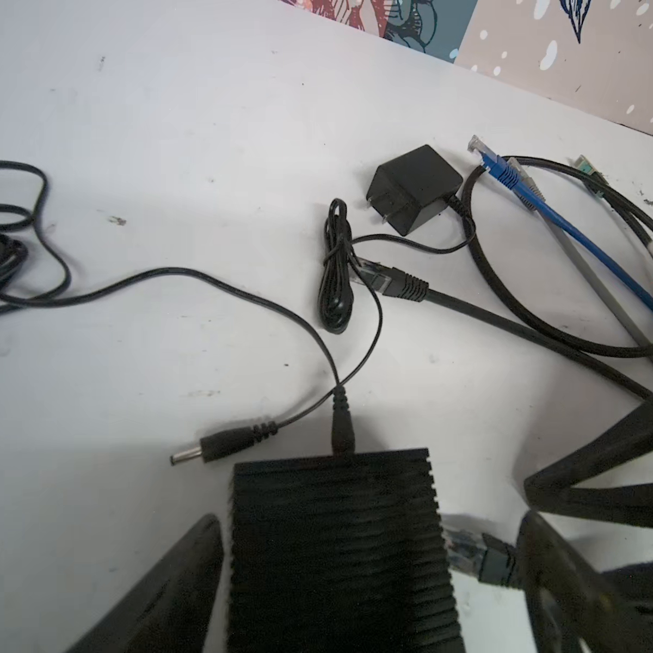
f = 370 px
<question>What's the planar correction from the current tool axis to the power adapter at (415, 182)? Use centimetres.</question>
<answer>right 3.0, then up 5.9</answer>
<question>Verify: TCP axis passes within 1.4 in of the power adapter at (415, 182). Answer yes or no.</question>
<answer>No</answer>
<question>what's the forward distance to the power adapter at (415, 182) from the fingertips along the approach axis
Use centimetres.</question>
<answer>15.9</answer>
